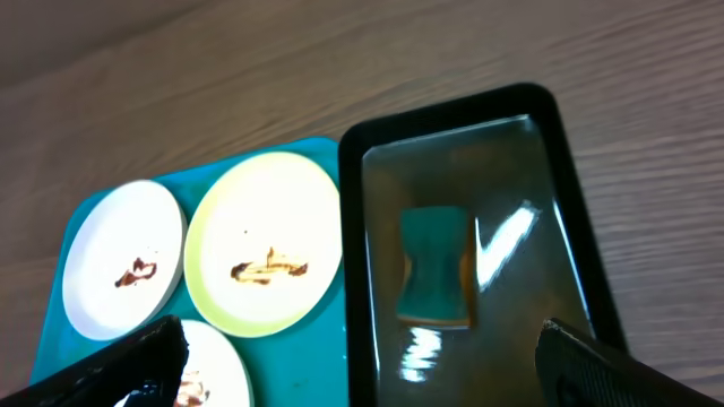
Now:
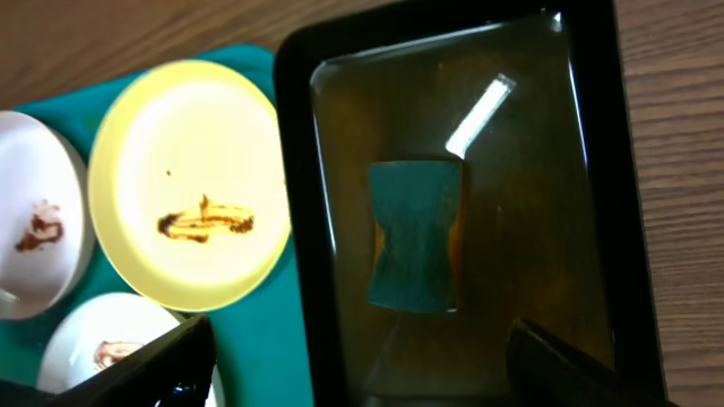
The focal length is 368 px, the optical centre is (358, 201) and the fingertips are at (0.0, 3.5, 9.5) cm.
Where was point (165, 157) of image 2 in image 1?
[244, 220]
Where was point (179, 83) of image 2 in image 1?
[266, 163]
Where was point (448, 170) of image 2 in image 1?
[458, 212]
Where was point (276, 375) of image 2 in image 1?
[312, 396]
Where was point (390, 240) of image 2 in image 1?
[416, 266]
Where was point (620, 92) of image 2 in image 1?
[572, 167]
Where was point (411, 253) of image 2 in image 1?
[431, 275]
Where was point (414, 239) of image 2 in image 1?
[433, 264]
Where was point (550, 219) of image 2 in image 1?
[537, 254]
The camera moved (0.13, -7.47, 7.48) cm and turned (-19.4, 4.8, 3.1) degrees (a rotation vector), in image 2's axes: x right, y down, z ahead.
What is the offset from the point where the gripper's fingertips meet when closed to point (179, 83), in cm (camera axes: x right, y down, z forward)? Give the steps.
Same point in image 1: (266, 163)
Lens distortion: small
Corrected for the turn = (266, 163) rotated by (19.4, -4.8, -3.1) degrees = (215, 31)
Disparity in y = 31 - 83 = -52 px
Pixels from centre = 31 - 201 = -170 px
Depth = (focal length * move down - pixels from centre * move ahead) / disparity = (368 * (-7.47) - (-170) * 7.48) / (-52) = (-2748.96 - (-1271.6)) / (-52) = -1477.36 / (-52) = 28.4 cm
Right of the camera ~ -14.0 cm
Down from the camera ~ -9.3 cm
From the fingertips = (right, down, depth) - fingertips = (-14.0, -9.3, 28.4) - (0.0, 3.5, 9.5) = (-14.0, -12.8, 18.9) cm
Between the fingers? no
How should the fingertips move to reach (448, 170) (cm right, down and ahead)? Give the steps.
Same point in image 1: (458, 212)
Lens distortion: small
Corrected for the turn = (458, 212) rotated by (19.4, -4.8, -3.1) degrees = (426, 80)
Disparity in y = 80 - 170 = -90 px
Pixels from centre = 80 - 201 = -121 px
Depth = (focal length * move down - pixels from centre * move ahead) / disparity = (368 * (-7.47) - (-121) * 7.48) / (-90) = (-2748.96 - (-905.08)) / (-90) = -1843.88 / (-90) = 20.5 cm
Right of the camera = (x - centre x) * depth / focal length = (448 - 358) * 20.5 / 368 = 5.0 cm
Down from the camera = (y - centre y) * depth / focal length = (170 - 201) * 20.5 / 368 = -1.7 cm
From the fingertips = (right, down, depth) - fingertips = (5.0, -1.7, 20.5) - (0.0, 3.5, 9.5) = (5.0, -5.2, 11.0) cm
Between the fingers? no
